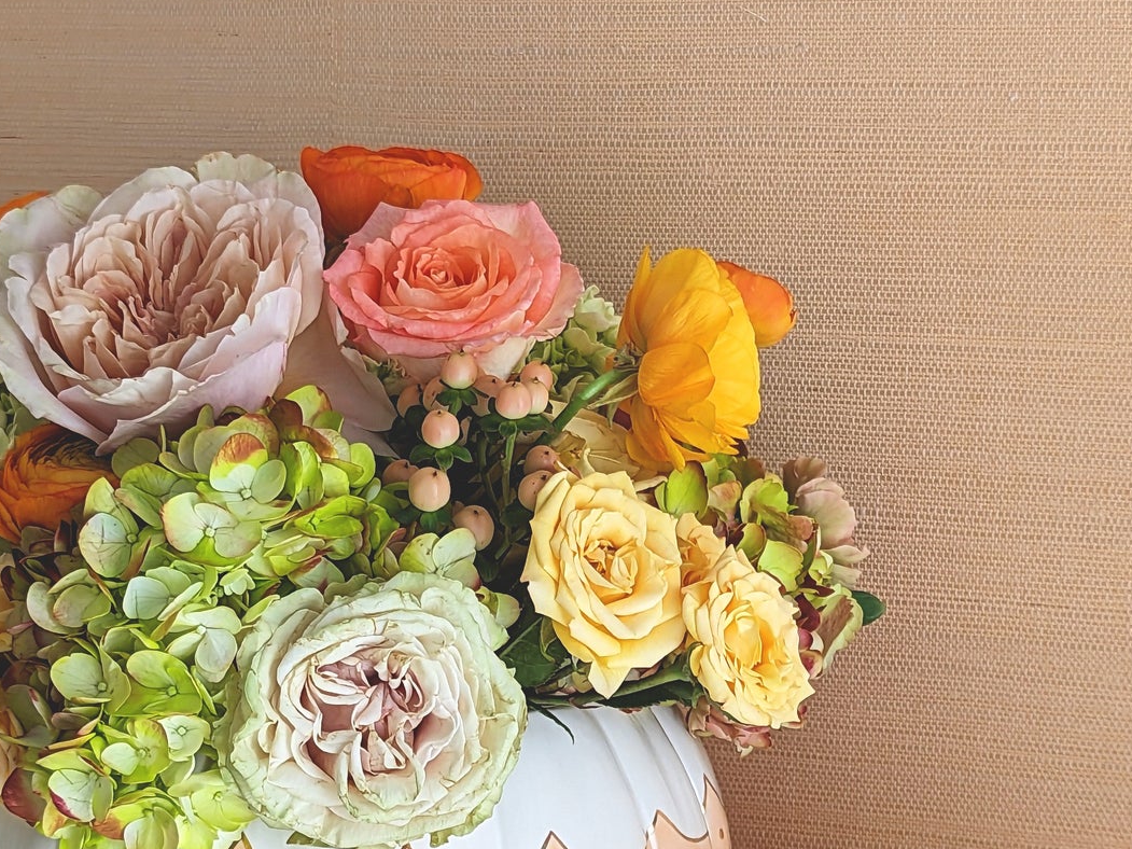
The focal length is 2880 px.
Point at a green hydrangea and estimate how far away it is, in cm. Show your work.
Pixel: (182, 625)
Edges: (66, 848), (306, 389)
Size in pixels = sqrt((306 - 66)^2 + (848 - 389)^2) = 518 px
Physical size: about 13.1 cm
Depth = focal length * physical size / size in pixels = 2880 * 13.1 / 518 = 72.8 cm
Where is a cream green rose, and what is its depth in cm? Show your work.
Pixel: (374, 714)
Edges: (227, 749), (516, 683)
Size in pixels = sqrt((516 - 227)^2 + (749 - 683)^2) = 296 px
Physical size: about 7.4 cm
Depth = focal length * physical size / size in pixels = 2880 * 7.4 / 296 = 72.0 cm
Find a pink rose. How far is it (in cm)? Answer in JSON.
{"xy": [157, 294], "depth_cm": 75.0}
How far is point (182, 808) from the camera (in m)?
0.732
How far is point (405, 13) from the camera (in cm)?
94.6
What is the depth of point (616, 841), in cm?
78.8
